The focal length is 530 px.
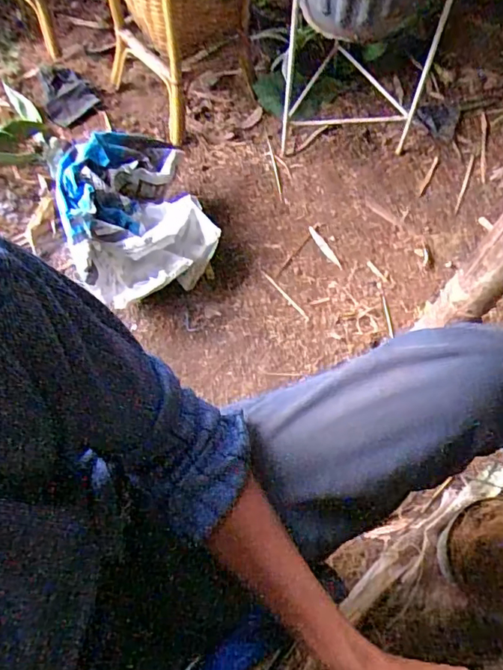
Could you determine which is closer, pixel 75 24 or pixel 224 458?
pixel 224 458

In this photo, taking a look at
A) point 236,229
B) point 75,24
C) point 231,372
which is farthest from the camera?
point 75,24

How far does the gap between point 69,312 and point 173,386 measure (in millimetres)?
101

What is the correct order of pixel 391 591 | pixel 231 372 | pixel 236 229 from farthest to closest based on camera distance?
pixel 236 229 → pixel 231 372 → pixel 391 591

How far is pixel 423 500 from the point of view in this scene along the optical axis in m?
0.811

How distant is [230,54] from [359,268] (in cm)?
56.7

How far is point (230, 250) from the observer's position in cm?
103.6

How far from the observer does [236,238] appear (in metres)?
1.044

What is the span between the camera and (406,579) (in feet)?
2.484

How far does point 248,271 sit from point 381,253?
0.852 ft

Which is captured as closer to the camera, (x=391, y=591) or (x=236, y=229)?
(x=391, y=591)

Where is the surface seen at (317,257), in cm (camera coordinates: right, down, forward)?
(12.8, -14.9, 102.1)

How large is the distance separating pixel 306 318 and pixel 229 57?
2.068ft

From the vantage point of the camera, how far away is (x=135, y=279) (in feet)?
3.207

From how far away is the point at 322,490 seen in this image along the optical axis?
18.63 inches

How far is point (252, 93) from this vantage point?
120.1 cm

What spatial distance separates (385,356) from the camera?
0.477 m

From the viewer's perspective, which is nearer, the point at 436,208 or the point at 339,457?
the point at 339,457

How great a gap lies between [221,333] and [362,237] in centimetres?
33.6

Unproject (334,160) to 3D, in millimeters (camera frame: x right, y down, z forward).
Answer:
(171, -360, 1091)

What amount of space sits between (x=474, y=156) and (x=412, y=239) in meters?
0.236

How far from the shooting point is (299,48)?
111.2 centimetres

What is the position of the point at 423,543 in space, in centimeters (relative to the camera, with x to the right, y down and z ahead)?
(24.9, 30.2, 76.8)
